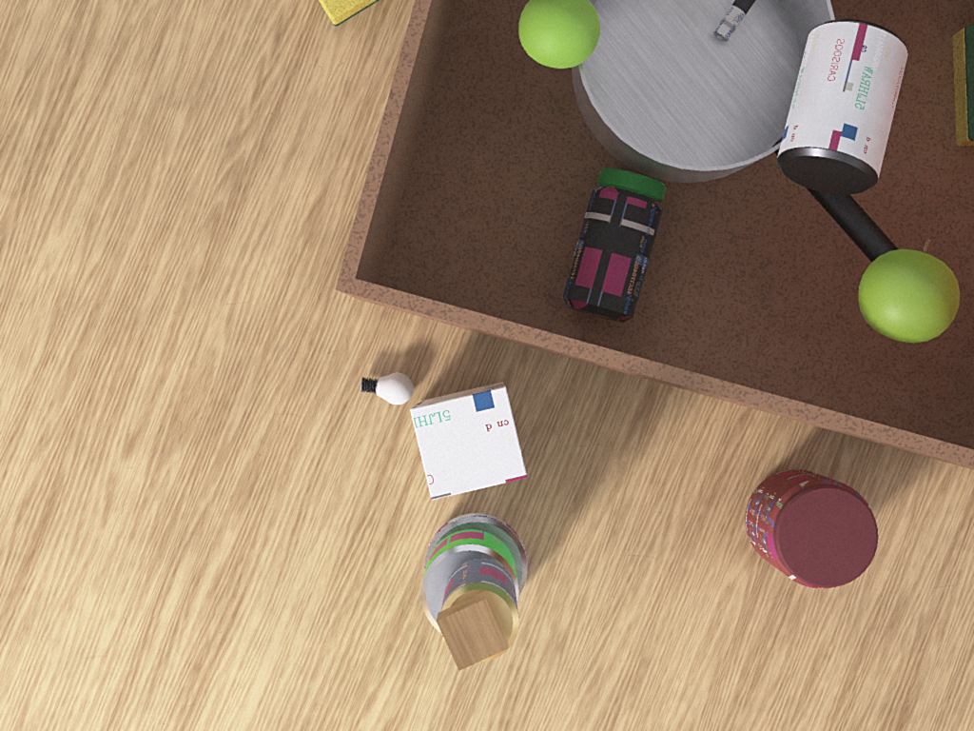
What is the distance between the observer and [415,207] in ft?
4.404

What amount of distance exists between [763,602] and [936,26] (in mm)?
504

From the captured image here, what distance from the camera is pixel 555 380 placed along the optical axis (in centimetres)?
134.7

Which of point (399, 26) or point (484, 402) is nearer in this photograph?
point (484, 402)

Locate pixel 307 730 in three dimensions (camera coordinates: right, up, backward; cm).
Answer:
(-15.1, -30.7, -134.9)

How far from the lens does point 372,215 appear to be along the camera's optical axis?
1.126 m

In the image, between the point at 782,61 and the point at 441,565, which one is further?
the point at 782,61

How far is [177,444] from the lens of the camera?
1.347 metres

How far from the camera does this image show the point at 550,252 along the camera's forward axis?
1.343 meters

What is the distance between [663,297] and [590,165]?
127mm

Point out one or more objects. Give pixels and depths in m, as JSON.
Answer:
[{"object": "box", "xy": [468, 441], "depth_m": 1.158}, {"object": "bulb", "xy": [389, 387], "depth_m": 1.321}]

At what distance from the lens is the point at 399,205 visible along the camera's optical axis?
1.335 meters

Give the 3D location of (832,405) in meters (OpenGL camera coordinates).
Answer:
(0.290, -0.034, -1.344)

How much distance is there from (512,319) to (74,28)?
1.447 feet

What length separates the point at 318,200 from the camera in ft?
4.414

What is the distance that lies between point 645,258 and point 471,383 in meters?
0.181

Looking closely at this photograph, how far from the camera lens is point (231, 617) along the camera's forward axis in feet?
4.423
